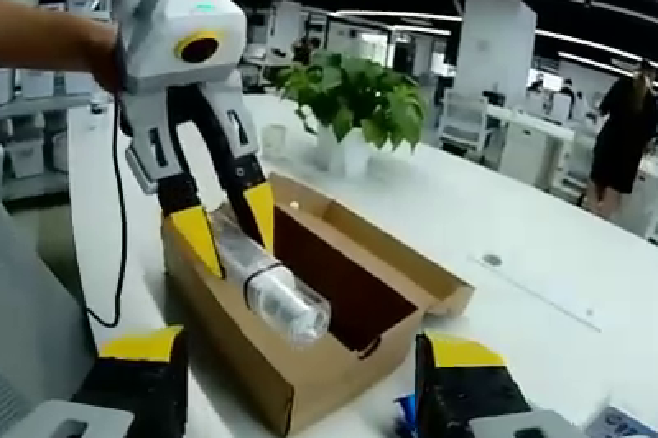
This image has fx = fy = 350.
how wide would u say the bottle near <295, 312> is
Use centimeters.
3.0
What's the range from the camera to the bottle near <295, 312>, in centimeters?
16.4
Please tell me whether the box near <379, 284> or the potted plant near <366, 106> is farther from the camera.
potted plant
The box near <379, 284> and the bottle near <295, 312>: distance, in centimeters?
19.8
